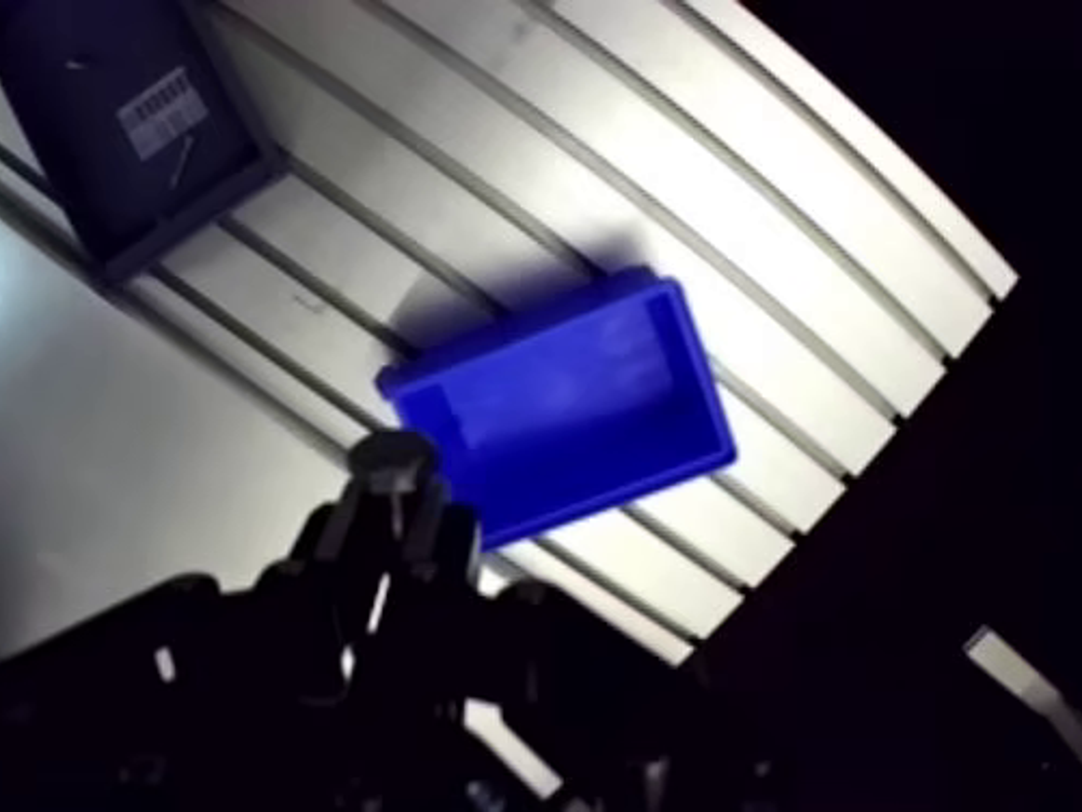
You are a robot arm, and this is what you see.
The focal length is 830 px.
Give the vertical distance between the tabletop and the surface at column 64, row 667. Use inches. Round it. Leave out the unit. 15
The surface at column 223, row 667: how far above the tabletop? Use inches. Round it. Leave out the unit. 15
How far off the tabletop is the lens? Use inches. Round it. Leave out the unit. 18
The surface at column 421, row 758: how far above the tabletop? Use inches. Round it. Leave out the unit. 15
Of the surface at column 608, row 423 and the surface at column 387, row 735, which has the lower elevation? surface at column 608, row 423
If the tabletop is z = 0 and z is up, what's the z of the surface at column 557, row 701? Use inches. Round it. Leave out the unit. 14
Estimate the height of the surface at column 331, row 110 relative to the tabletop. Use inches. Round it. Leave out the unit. 0
